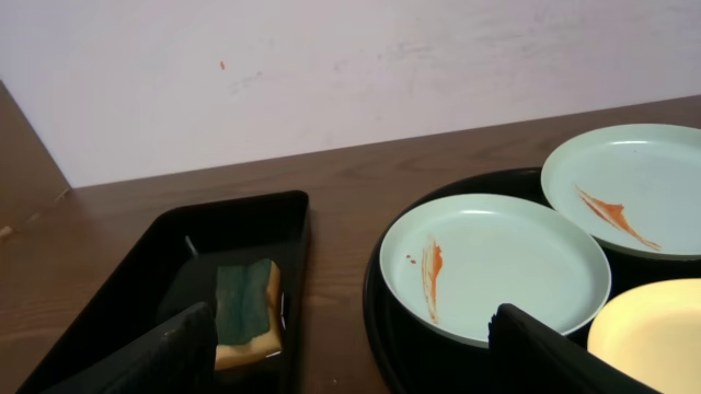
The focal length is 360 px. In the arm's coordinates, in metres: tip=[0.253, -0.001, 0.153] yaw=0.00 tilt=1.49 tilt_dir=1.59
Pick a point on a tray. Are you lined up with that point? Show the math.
Tray: at (383, 329)
Going straight down, the gripper lands: below the picture
Gap right in the picture ≈ 0.001 m
Gap up in the picture ≈ 0.123 m
Picture right, in the arm's axes = (cos(yaw), sin(yaw)) = (cos(0.00), sin(0.00)) = (1.000, 0.000)
Picture up, in the arm's axes = (-sin(yaw), cos(yaw)) = (0.000, 1.000)
Move = gap right · picture right + gap up · picture up = 0.001 · (1.000, 0.000) + 0.123 · (0.000, 1.000) = (0.001, 0.123) m
Goal = tip + move = (0.253, -0.001) + (0.001, 0.123) = (0.254, 0.122) m
Length of the move = √(0.001² + 0.123²) = 0.123 m
Lined up (within 0.02 m)? 0.123 ≥ 0.02, so no
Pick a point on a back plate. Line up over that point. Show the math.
Back plate: at (635, 186)
Going straight down, the gripper lands: below the picture
Gap right in the picture ≈ 0.269 m
Gap up in the picture ≈ 0.250 m
Picture right, in the arm's axes = (cos(yaw), sin(yaw)) = (cos(0.00), sin(0.00)) = (1.000, 0.000)
Picture up, in the arm's axes = (-sin(yaw), cos(yaw)) = (0.000, 1.000)
Move = gap right · picture right + gap up · picture up = 0.269 · (1.000, 0.000) + 0.250 · (0.000, 1.000) = (0.269, 0.250) m
Goal = tip + move = (0.253, -0.001) + (0.269, 0.250) = (0.522, 0.249) m
Length of the move = √(0.269² + 0.250²) = 0.367 m
Lined up to begin with (within 0.02 m)? 0.367 ≥ 0.02, so no
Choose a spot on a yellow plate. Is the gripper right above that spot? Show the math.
Yellow plate: at (652, 333)
Going straight down, the gripper lands: below the picture
Gap right in the picture ≈ 0.184 m
Gap up in the picture ≈ 0.096 m
Picture right, in the arm's axes = (cos(yaw), sin(yaw)) = (cos(0.00), sin(0.00)) = (1.000, 0.000)
Picture up, in the arm's axes = (-sin(yaw), cos(yaw)) = (0.000, 1.000)
Move = gap right · picture right + gap up · picture up = 0.184 · (1.000, 0.000) + 0.096 · (0.000, 1.000) = (0.184, 0.096) m
Goal = tip + move = (0.253, -0.001) + (0.184, 0.096) = (0.437, 0.095) m
Length of the move = √(0.184² + 0.096²) = 0.208 m
Lined up (within 0.02 m)? 0.208 ≥ 0.02, so no
